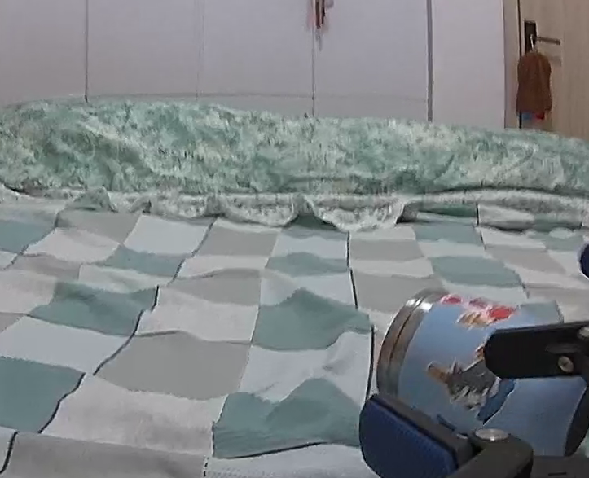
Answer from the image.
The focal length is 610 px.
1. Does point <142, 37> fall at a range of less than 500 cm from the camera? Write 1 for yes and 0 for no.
1
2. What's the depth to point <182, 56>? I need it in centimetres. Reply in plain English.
The range from the camera to point <182, 56> is 217.2 cm.
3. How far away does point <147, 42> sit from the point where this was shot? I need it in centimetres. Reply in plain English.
The distance between the lens and point <147, 42> is 216.3 cm.
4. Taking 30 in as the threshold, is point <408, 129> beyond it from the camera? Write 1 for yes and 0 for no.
1
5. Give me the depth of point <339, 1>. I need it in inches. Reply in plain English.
Point <339, 1> is at a depth of 84.0 in.
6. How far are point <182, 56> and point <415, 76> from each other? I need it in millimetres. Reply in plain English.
Measured in 3D, the distance from point <182, 56> to point <415, 76> is 869 mm.
